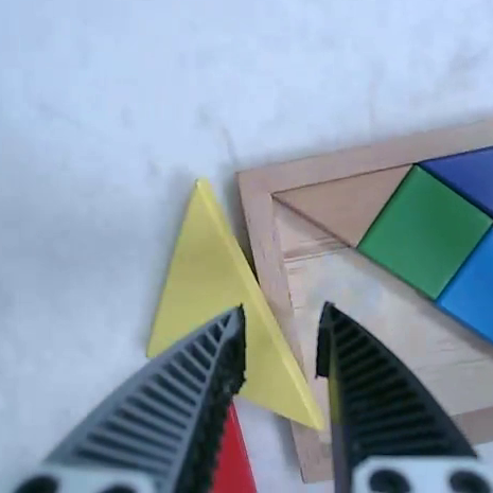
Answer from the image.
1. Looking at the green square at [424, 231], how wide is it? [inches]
1.3 inches
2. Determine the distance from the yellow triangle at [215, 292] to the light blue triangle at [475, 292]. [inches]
3.6 inches
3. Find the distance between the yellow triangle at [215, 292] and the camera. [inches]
6.6 inches
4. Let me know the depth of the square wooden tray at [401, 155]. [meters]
0.162 meters
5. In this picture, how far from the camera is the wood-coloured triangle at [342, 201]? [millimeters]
164 millimeters
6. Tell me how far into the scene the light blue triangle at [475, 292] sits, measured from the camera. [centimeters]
16.8 centimeters
